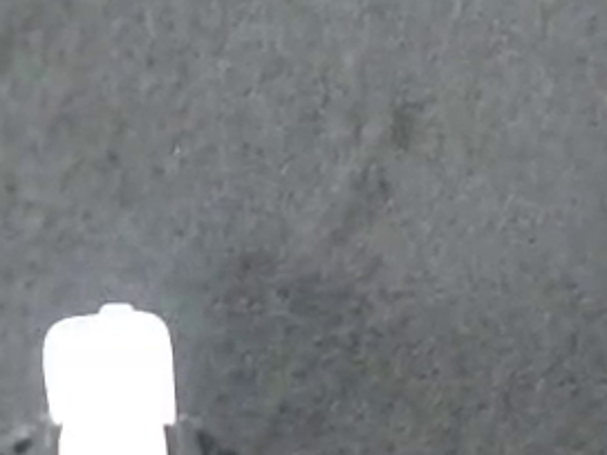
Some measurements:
Q1. How far from the camera would you say the plug at [104, 386] is? Roughly is fine. Write numbers in words.
A1. One hundred twenty-two millimetres

Q2. please estimate depth for the surface at [243, 238]
Roughly is fine. Write numbers in words.
A2. One hundred fifty-one millimetres

Q3. Estimate the camera's range to the surface at [245, 258]. Roughly is fine. Write numbers in words.
A3. One hundred fifty-two millimetres

Q4. distance camera the surface at [529, 182]
Roughly is fine. Write numbers in words.
A4. One hundred sixty millimetres

Q5. 70 millimetres: is the surface at [59, 119] farther than that from the camera? Answer yes or no.
A5. Yes

Q6. Tell me the distance between the camera and the surface at [366, 209]. Roughly is fine. Write numbers in words.
A6. One hundred fifty-five millimetres

